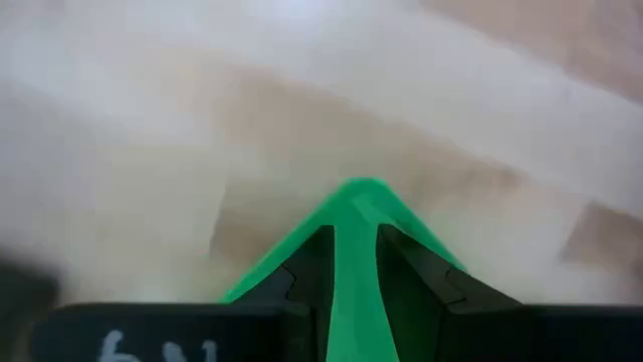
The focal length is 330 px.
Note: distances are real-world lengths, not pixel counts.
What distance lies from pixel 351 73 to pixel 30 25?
13.1cm

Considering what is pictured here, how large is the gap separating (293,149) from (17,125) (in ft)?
0.396

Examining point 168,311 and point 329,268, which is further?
point 329,268

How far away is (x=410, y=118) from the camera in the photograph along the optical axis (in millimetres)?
141

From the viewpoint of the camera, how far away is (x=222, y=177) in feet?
0.484

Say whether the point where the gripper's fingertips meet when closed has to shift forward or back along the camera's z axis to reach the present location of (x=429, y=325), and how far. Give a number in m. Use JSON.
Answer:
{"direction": "back", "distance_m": 0.039}

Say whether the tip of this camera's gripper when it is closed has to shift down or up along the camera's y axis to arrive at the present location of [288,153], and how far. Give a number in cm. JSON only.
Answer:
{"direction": "up", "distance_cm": 3.2}

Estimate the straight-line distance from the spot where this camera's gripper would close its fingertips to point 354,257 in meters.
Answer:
0.048

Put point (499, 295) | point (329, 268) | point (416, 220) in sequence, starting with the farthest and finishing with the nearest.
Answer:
1. point (416, 220)
2. point (329, 268)
3. point (499, 295)

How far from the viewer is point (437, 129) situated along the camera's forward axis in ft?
0.468

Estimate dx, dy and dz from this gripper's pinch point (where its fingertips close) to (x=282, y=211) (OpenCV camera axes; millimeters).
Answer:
(-30, -6, 43)

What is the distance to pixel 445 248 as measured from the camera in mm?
157

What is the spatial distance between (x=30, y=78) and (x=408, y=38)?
0.159 m

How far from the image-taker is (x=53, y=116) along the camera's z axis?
14.0 centimetres

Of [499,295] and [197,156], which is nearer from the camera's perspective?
[499,295]

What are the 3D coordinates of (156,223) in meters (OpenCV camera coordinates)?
(-0.079, 0.019, 0.153)

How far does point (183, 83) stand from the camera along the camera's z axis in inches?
5.40

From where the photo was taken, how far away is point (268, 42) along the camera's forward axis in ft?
0.437

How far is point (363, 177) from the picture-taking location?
0.148m

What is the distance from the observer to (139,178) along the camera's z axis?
0.484 ft

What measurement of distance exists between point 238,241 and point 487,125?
0.125 meters

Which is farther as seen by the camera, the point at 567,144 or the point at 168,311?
the point at 567,144

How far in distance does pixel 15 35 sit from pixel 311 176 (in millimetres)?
133

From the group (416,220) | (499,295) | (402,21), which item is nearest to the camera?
(499,295)

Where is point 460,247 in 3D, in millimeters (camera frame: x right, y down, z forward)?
(65, 31, 157)

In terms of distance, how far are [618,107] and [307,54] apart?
0.136 metres

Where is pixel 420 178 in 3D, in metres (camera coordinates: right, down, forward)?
(0.043, -0.002, 0.148)
